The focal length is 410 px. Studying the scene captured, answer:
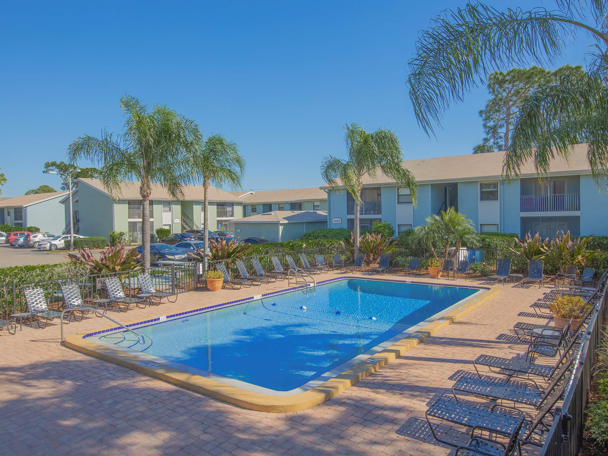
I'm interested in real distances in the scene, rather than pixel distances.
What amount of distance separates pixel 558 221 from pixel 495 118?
69.2 feet

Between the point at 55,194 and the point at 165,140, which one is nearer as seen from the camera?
the point at 165,140

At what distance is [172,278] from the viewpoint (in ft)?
47.2

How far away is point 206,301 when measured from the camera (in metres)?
13.9

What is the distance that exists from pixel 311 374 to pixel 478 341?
148 inches

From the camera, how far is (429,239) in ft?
66.7

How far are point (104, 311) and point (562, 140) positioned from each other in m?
12.9

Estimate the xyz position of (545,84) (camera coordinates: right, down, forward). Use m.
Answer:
(4.82, -2.86, 8.30)

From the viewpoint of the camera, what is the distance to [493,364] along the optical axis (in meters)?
6.32

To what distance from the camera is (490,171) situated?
2566 cm

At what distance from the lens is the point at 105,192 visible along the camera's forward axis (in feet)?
133

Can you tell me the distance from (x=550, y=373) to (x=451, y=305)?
7.48 m

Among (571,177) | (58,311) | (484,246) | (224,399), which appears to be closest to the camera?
(224,399)

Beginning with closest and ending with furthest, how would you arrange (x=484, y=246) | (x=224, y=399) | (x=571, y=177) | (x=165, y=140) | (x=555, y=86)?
(x=224, y=399) → (x=555, y=86) → (x=165, y=140) → (x=484, y=246) → (x=571, y=177)

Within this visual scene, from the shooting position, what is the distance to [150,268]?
53.5 ft

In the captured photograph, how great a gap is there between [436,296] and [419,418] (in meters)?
10.9

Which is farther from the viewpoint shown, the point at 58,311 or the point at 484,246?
the point at 484,246

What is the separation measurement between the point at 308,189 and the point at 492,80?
22.1 metres

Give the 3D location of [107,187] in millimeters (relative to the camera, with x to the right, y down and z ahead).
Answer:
(-8389, -1725, 17550)

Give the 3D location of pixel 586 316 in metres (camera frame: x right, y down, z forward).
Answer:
(5.56, 1.74, 8.18)

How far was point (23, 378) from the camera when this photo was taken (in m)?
7.05

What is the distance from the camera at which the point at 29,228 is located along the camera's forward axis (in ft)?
172

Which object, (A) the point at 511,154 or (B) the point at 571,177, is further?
(B) the point at 571,177
